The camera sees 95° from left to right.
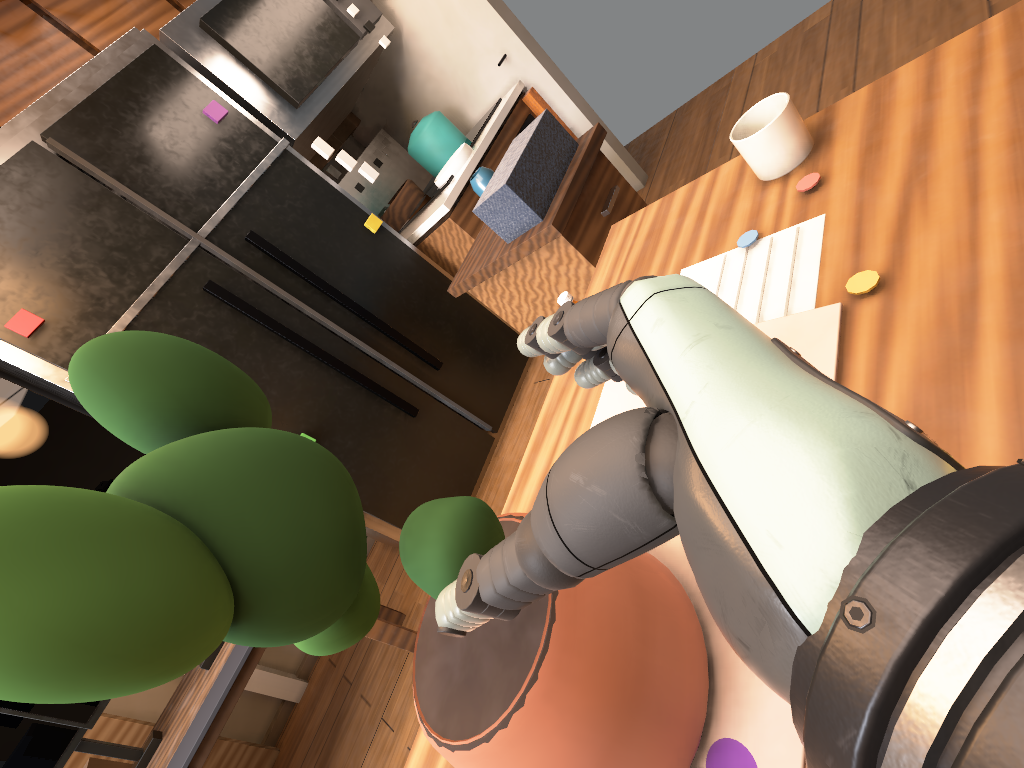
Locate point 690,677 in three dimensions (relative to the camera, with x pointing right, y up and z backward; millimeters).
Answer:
(150, -247, -397)

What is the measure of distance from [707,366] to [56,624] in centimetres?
29.8

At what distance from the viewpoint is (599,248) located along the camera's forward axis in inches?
64.86

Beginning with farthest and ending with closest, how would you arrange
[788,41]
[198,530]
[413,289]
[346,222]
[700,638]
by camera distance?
[788,41] → [413,289] → [346,222] → [700,638] → [198,530]

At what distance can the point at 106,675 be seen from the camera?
22.9 cm

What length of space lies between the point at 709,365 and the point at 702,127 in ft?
10.38

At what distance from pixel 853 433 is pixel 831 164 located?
0.79 metres

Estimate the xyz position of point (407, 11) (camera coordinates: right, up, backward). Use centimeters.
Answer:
(-54.5, 194.4, -246.1)

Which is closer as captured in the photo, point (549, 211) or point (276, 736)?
point (549, 211)

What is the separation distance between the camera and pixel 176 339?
1.161ft

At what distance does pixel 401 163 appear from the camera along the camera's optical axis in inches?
123.52

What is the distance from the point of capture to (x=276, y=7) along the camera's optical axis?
2.07 metres

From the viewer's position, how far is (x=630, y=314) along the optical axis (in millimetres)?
126

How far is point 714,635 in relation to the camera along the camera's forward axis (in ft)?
1.44

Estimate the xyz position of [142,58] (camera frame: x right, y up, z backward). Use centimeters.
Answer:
(-137.2, 120.8, -175.0)

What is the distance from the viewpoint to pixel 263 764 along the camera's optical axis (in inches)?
93.57

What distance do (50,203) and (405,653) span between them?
6.976 ft

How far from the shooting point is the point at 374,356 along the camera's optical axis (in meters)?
2.11

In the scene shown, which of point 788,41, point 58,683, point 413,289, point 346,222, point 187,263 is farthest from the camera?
point 788,41

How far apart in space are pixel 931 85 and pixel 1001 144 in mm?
180

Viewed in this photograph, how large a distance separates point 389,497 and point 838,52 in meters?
2.80

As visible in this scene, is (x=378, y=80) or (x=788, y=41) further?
(x=378, y=80)

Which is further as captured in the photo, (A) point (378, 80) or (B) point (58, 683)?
(A) point (378, 80)
